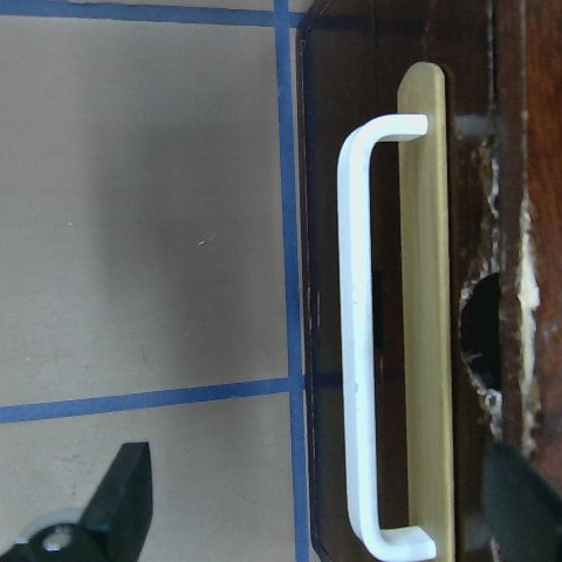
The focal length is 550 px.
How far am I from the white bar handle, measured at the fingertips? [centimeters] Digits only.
9.0
